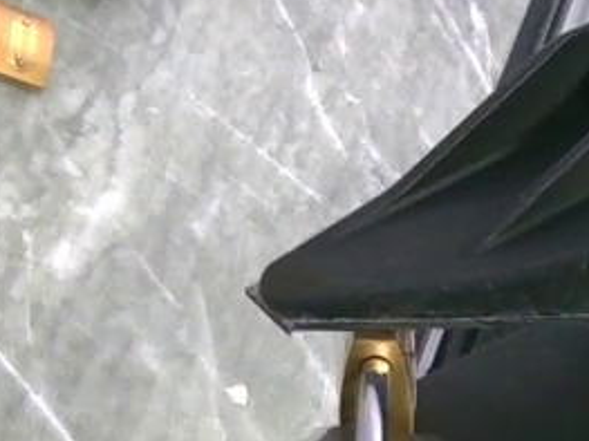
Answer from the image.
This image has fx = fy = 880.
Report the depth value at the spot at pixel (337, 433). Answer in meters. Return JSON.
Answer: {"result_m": 0.136}
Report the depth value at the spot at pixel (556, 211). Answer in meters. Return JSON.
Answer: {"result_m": 0.137}
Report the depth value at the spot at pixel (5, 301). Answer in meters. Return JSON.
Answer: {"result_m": 0.364}
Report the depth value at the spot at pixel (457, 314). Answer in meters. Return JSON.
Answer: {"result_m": 0.132}
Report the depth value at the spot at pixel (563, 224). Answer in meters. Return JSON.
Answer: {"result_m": 0.134}
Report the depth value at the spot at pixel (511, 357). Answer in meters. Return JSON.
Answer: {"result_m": 0.179}
